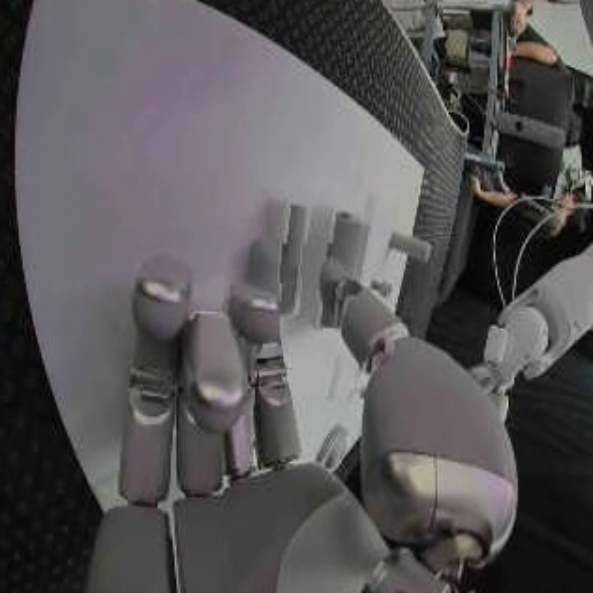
From the lens, the board at (x=141, y=134) is about eight centimetres away.
In the real scene, point (x=246, y=278) and the board at (x=141, y=134) are separated by eight centimetres, point to point.
Point (x=246, y=278) has a depth from the camera of thirteen centimetres.
distance from point (x=224, y=145) to point (x=239, y=158) is roughly one centimetre
Between point (x=239, y=158) and point (x=314, y=177), the one that comes first in depth is point (x=239, y=158).
Relative to the camera, point (x=310, y=100) sits at a depth of thirteen centimetres.
The distance between the lens and point (x=241, y=167) is eleven centimetres.
Point (x=156, y=184) sits nine centimetres from the camera.
